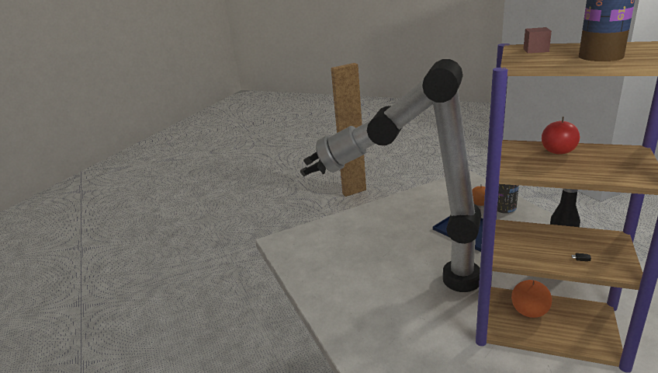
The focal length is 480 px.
The z-distance from the camera to the point at (589, 179) is 74.9 cm.
The image puts the point at (441, 366) at a depth of 91.2 cm.
The segment joining the point at (555, 298) and the block located at (537, 40) has a length of 56.9 cm.
Seen from the camera, the point at (555, 298) lies further off than the block located at (537, 40) by about 27.2 cm.
The point at (455, 236) has a depth from the camera of 103.1 cm.
The camera is separated from the point at (511, 51) by 78.9 cm.
Between the point at (237, 353) and the point at (453, 220), the greater distance from the camera belongs to the point at (237, 353).
